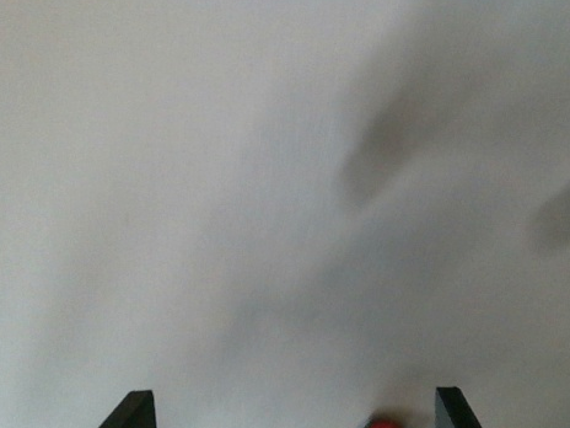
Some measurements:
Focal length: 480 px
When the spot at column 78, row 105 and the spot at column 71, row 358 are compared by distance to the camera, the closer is the spot at column 78, row 105.
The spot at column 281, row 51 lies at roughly 0.182 meters from the camera.
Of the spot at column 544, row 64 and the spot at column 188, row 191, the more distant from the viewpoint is the spot at column 188, row 191.
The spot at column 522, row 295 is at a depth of 0.188 meters.
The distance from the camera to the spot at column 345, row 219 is 0.204 meters.
